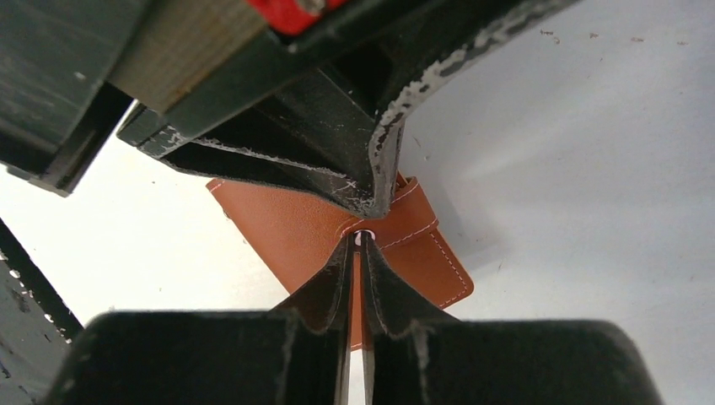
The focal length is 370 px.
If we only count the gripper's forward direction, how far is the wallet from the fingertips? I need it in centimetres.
1.4
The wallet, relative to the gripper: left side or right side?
left
